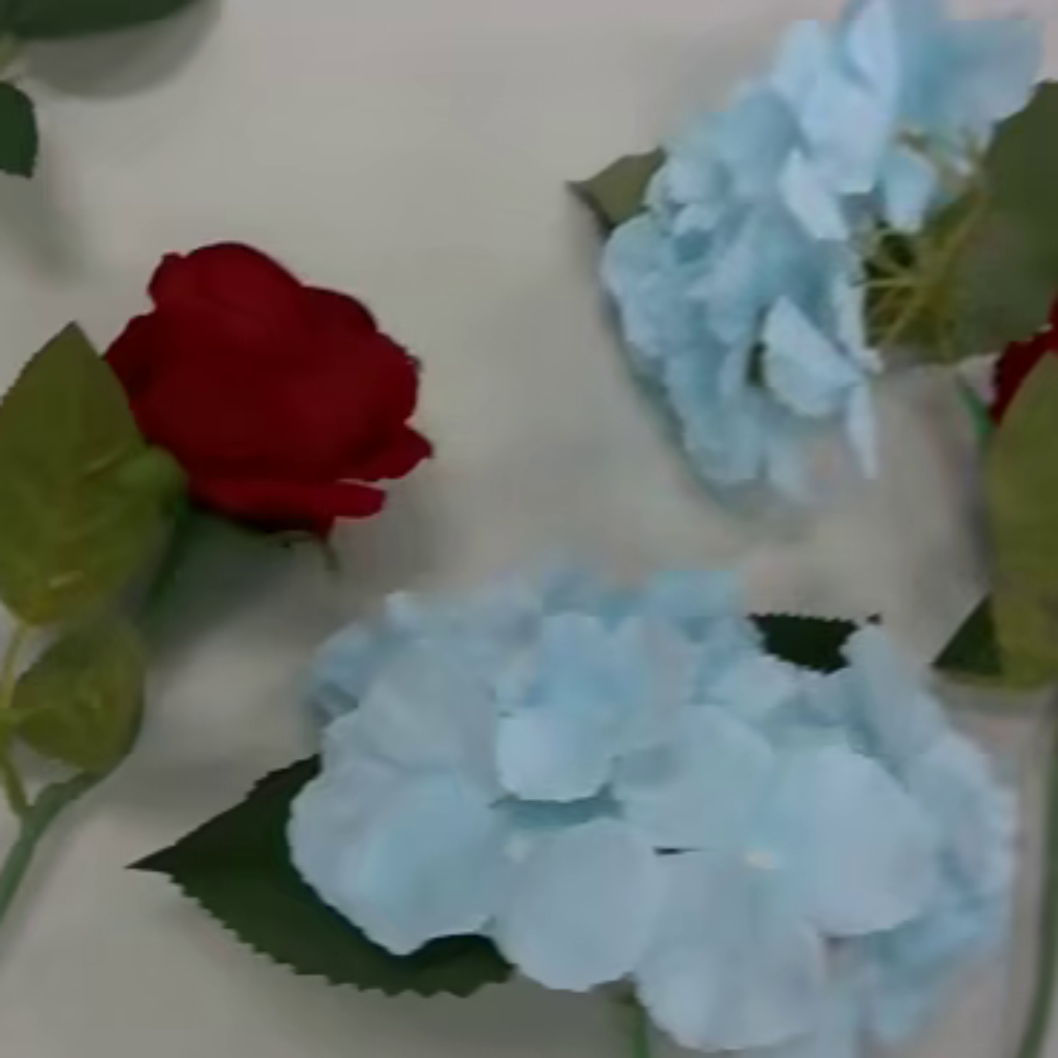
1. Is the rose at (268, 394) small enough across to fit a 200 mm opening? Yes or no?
Yes.
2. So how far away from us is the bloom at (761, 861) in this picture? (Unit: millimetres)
224 mm.
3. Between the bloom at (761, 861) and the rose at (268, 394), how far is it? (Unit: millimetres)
141 mm.
